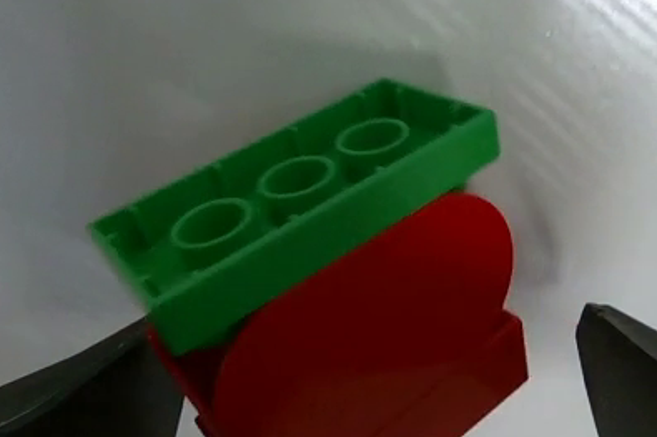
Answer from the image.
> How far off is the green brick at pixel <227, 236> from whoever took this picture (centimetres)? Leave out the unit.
10
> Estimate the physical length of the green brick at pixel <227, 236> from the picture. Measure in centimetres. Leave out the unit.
6
